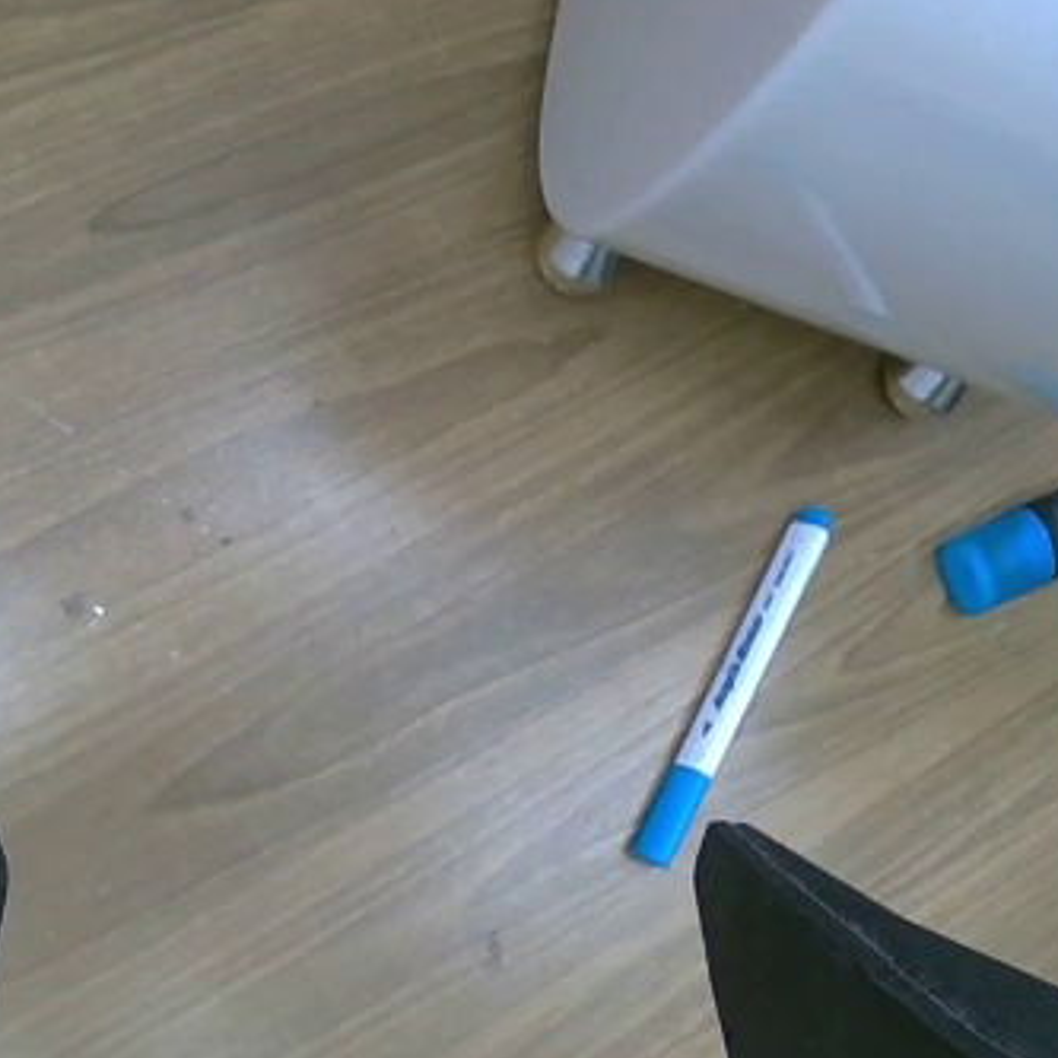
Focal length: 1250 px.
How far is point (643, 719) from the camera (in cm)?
37.9
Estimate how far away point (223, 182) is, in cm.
34.6
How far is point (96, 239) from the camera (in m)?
0.34
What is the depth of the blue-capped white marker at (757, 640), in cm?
39.3
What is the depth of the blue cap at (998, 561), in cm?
40.2
